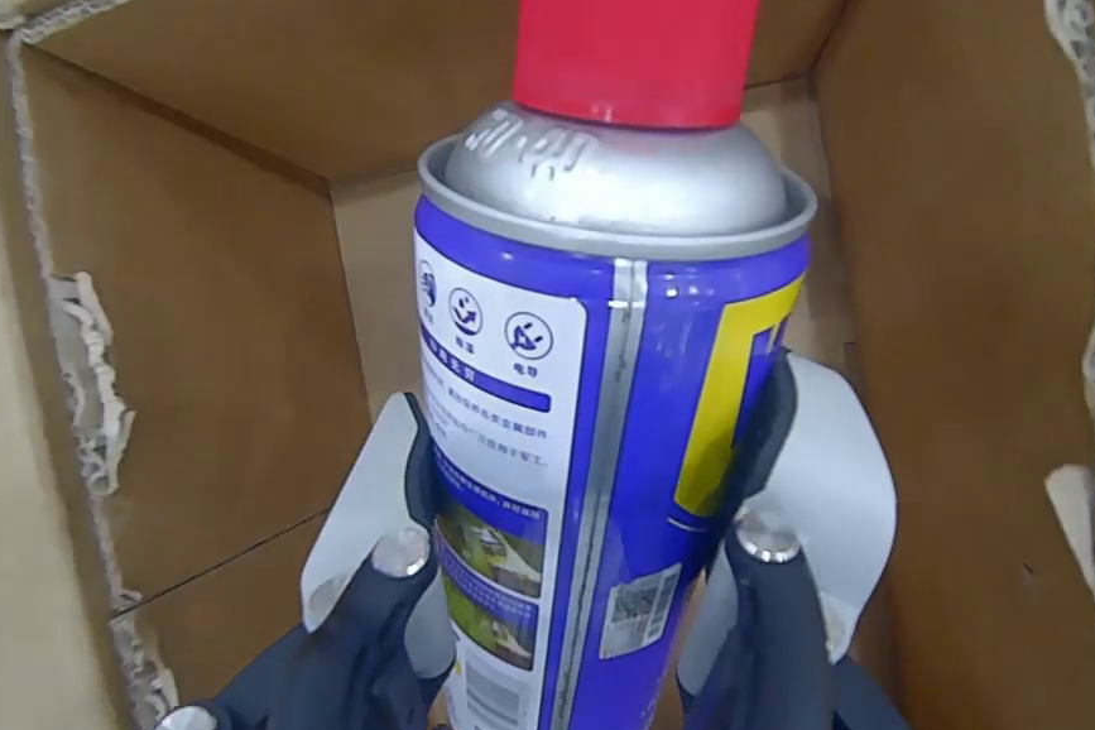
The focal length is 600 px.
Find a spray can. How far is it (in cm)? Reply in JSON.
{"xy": [614, 244], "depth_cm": 7.5}
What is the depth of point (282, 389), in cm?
22.1
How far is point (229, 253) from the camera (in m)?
0.20
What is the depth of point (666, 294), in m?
0.08
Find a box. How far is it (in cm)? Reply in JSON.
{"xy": [92, 244], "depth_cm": 15.1}
